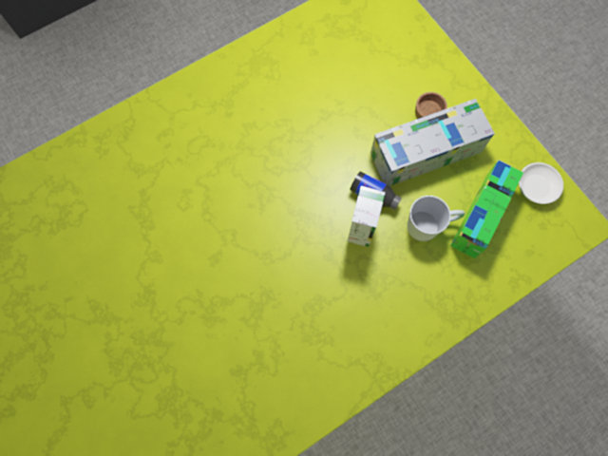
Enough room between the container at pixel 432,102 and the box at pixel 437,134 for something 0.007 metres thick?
Yes
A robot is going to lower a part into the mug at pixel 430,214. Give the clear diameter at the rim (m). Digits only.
0.077
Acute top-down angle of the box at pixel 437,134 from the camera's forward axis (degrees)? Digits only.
69
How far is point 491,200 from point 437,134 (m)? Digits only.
0.175
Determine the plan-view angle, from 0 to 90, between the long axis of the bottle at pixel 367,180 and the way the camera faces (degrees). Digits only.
58
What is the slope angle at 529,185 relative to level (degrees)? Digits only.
2
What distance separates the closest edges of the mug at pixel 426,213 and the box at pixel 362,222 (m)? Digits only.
0.060
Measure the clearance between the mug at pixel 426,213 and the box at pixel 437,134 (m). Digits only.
0.069
